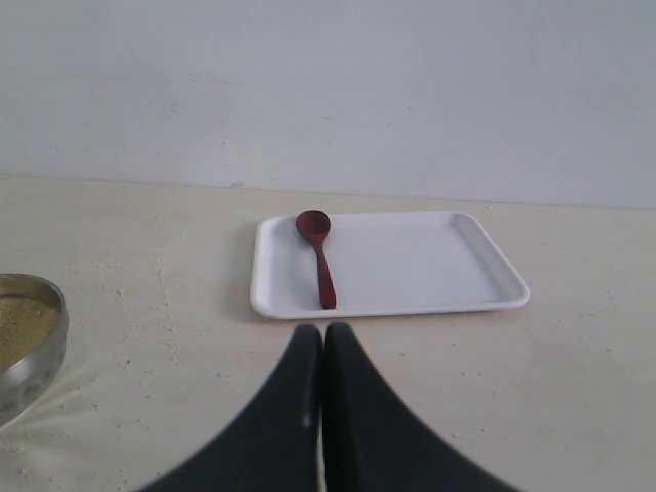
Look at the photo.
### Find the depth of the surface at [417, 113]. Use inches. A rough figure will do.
25 in

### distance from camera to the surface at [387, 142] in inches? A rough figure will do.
26 in

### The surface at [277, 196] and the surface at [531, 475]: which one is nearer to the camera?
the surface at [531, 475]

